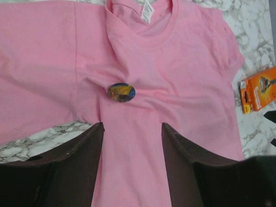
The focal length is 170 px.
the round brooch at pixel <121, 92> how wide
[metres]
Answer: I'd estimate 0.044 m.
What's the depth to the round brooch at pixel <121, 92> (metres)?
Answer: About 0.268 m.
